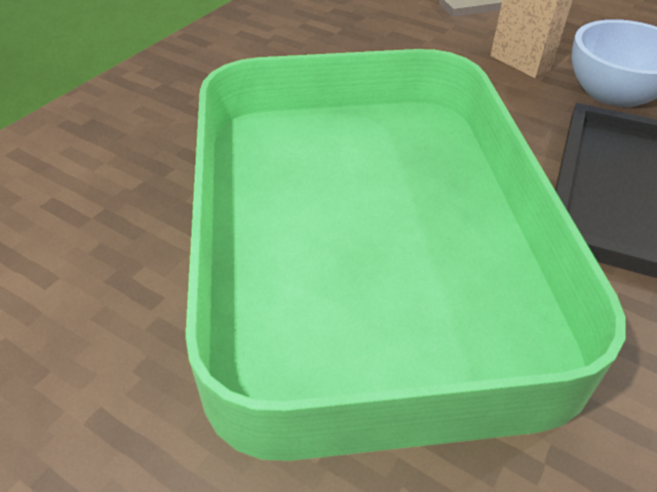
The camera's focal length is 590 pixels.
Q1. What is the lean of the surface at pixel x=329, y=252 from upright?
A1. about 90 degrees

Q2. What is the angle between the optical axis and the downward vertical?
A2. about 44 degrees

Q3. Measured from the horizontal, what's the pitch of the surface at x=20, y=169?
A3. about 0 degrees

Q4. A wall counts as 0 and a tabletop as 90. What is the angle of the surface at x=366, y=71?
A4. about 0 degrees

